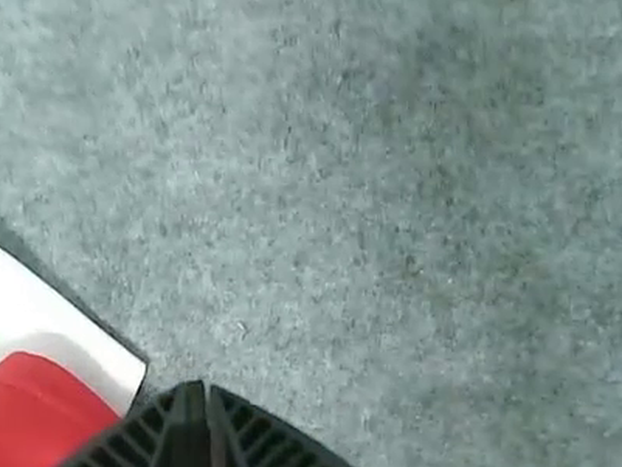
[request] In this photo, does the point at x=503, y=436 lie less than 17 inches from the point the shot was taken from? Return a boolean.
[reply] true
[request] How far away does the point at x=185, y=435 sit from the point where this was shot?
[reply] Approximately 4.6 inches.
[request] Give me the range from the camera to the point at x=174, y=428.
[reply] Looks like 4.5 inches.
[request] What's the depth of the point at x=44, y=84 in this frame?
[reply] Estimated at 10.4 inches.
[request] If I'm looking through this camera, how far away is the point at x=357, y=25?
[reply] 10.5 inches from the camera.
